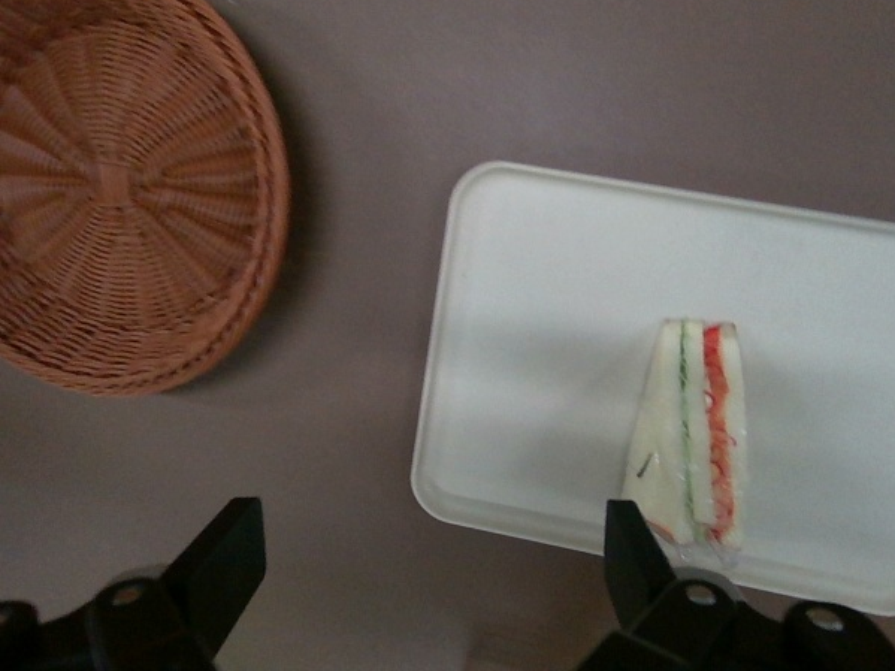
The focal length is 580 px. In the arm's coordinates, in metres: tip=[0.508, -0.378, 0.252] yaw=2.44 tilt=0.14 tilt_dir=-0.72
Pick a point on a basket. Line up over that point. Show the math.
Basket: pixel (144, 174)
Spot straight below the gripper: (513, 335)
Gap right in the picture ~ -0.263 m
Gap up in the picture ~ 0.118 m
Picture right, in the arm's axes = (cos(yaw), sin(yaw)) = (cos(2.44), sin(2.44)) = (-0.764, 0.645)
Picture up, in the arm's axes = (-sin(yaw), cos(yaw)) = (-0.645, -0.764)
Move = gap right * picture right + gap up * picture up = -0.263 * (-0.764, 0.645) + 0.118 * (-0.645, -0.764) = (0.125, -0.260) m
Target = tip + move = (0.508, -0.378) + (0.125, -0.260) = (0.633, -0.638) m
Distance to move = sqrt(0.125**2 + (-0.260)**2) = 0.288 m
Already lined up (within 0.02 m)? 0.288 >= 0.02, so no
